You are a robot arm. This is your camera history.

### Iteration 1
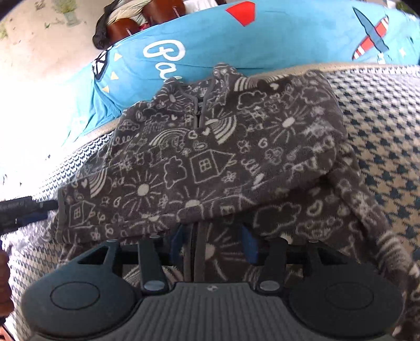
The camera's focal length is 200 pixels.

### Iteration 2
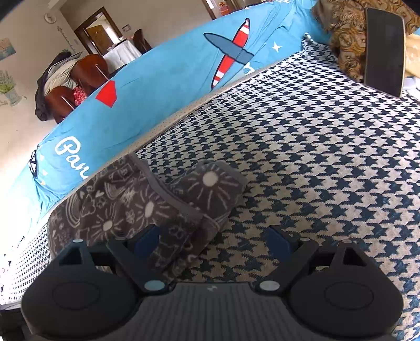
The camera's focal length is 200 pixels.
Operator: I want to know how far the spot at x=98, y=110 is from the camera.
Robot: Roughly 393 millimetres.
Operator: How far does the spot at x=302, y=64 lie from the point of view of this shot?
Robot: About 368 millimetres.
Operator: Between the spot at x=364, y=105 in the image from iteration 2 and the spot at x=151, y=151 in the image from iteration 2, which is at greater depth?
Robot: The spot at x=151, y=151 in the image from iteration 2 is deeper.
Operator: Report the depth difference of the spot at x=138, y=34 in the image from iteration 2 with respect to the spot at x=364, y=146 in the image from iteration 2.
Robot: Close to 1393 millimetres.
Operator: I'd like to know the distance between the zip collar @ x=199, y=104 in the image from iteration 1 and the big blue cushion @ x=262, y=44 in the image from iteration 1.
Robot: ~180 millimetres
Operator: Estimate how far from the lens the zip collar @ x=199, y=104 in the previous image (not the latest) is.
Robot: Depth: 305 millimetres.
